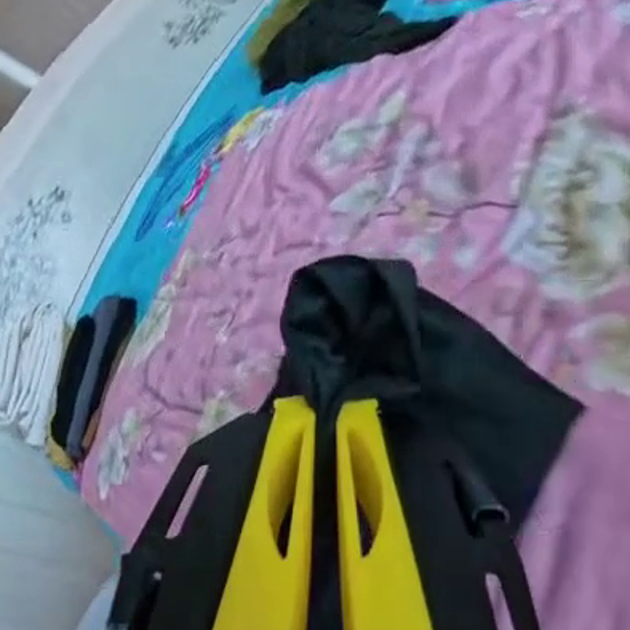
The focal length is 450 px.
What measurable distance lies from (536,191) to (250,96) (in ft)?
3.380

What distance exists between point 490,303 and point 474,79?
31.4 cm

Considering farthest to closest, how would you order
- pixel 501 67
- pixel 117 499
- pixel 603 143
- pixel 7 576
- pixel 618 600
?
1. pixel 7 576
2. pixel 117 499
3. pixel 501 67
4. pixel 603 143
5. pixel 618 600

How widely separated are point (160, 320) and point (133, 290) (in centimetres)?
28.2

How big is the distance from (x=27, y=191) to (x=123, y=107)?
42.8 centimetres

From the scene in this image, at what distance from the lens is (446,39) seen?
57.6 centimetres

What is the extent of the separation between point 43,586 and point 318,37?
6.137 feet

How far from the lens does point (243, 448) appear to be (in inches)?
3.74

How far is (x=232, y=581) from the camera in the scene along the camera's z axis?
6.4cm

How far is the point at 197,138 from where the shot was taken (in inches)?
52.89

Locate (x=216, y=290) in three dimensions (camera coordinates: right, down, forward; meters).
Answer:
(-0.149, -0.040, 0.679)

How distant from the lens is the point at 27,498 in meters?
1.261

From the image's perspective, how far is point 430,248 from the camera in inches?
16.16

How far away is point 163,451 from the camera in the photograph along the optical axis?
1.884 feet

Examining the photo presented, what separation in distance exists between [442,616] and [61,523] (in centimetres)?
169.7

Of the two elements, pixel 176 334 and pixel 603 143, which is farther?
pixel 176 334

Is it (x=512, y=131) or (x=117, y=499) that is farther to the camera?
(x=117, y=499)

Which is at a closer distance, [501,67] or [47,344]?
[501,67]

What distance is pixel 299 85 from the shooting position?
926mm

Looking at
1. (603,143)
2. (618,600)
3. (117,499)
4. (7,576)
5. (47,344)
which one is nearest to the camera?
(618,600)

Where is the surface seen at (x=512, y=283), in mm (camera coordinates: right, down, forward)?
(151, -28, 329)

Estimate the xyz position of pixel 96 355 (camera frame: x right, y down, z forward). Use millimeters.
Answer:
(-450, 71, 866)

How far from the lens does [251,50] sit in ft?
4.022
